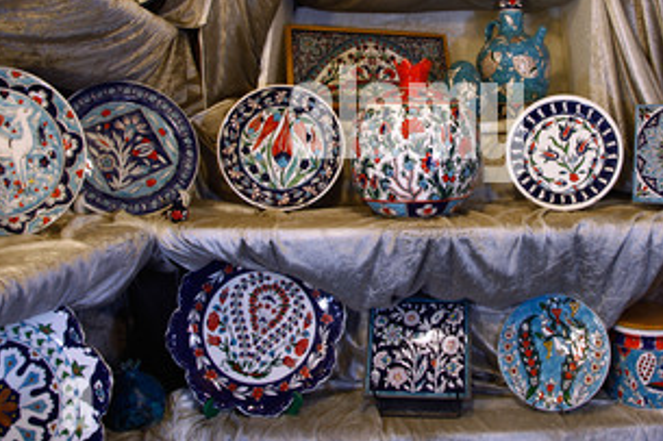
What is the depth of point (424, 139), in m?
1.248
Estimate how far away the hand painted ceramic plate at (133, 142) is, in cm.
133.9
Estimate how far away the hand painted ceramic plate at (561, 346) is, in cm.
133.9
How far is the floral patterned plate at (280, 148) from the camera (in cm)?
138.6
